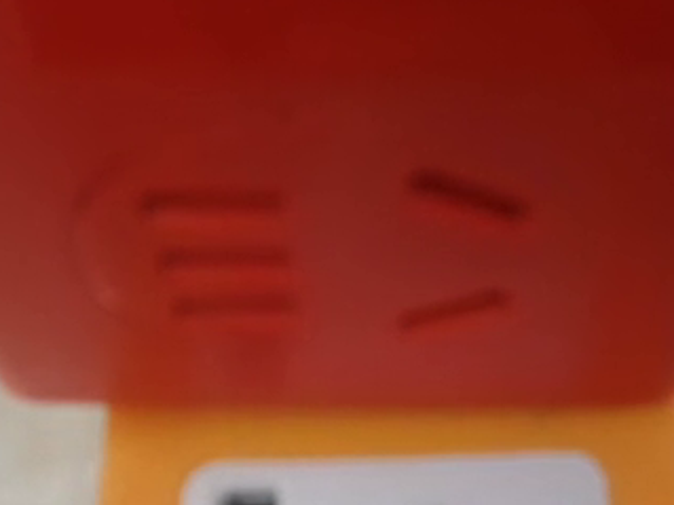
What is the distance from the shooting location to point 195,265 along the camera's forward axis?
67 mm

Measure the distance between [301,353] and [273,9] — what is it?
0.04m

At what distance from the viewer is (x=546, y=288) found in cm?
6.8

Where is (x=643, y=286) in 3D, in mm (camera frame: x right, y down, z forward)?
(20, 2, 68)

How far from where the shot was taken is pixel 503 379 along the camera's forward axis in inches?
3.17

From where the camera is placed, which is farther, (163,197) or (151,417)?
(151,417)

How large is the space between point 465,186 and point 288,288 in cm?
1.6

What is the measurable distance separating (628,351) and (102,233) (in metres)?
0.04

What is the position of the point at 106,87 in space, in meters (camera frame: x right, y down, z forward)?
(-0.011, -0.008, 0.052)

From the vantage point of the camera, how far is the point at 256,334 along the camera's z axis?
0.07 meters

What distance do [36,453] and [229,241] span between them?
7.6 centimetres

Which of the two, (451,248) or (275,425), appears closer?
(451,248)

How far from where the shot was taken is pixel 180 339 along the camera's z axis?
7.6 cm

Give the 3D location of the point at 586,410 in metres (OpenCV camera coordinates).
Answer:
(0.020, 0.013, 0.086)

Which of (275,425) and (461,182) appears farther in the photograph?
(275,425)

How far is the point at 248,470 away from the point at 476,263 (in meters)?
0.03

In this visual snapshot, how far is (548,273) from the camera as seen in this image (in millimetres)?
67

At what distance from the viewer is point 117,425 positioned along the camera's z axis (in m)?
0.09

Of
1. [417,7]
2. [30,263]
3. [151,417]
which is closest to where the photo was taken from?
[417,7]

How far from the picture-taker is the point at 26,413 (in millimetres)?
133

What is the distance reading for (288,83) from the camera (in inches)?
2.04

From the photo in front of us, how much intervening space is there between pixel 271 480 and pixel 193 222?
0.097 ft

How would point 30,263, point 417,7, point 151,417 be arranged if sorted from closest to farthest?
point 417,7, point 30,263, point 151,417
